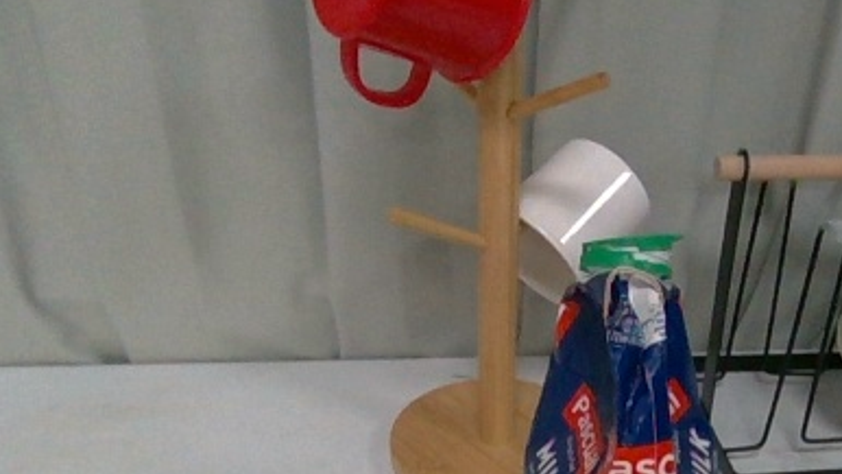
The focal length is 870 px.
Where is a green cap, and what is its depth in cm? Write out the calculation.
Pixel: (620, 252)
Edges: (581, 256), (670, 256)
Size in pixels = 670 - 581 = 89 px
Real size ≈ 2.9 cm
Depth = focal length × real size / size in pixels = 870 × 2.9 / 89 = 28.3 cm
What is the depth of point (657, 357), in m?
0.257
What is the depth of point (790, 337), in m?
0.593
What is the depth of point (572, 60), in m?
0.479
